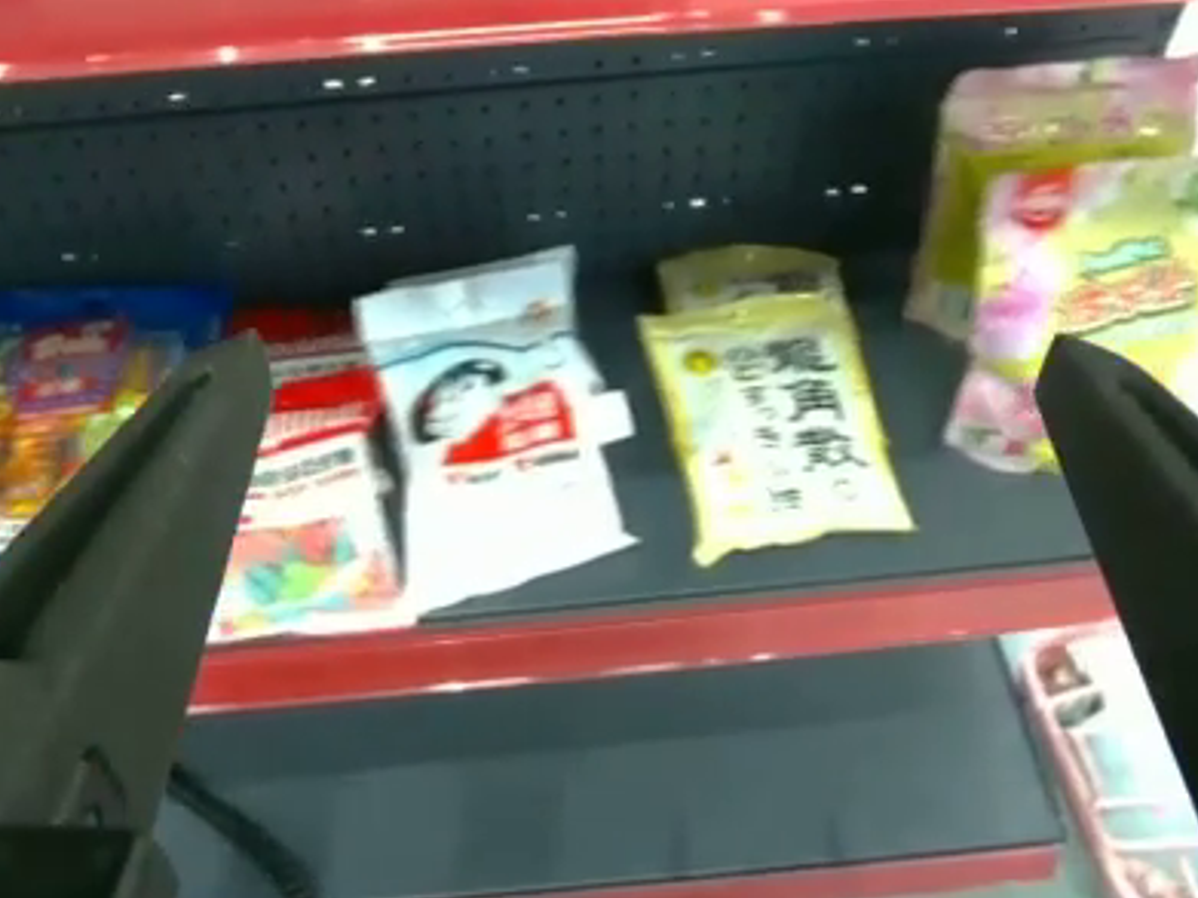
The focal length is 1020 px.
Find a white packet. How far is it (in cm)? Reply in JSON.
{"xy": [485, 433], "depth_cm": 62.9}
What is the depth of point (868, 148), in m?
0.723
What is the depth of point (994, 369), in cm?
61.5
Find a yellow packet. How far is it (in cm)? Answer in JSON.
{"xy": [779, 418], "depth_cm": 65.1}
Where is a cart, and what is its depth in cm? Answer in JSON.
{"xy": [1104, 764], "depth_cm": 95.8}
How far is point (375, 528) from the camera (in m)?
0.606
